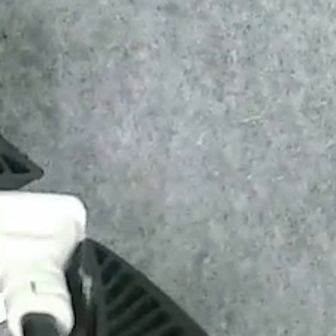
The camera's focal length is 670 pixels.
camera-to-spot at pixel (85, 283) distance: 12 centimetres
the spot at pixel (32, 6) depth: 26 centimetres
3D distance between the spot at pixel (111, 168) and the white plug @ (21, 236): 14 centimetres
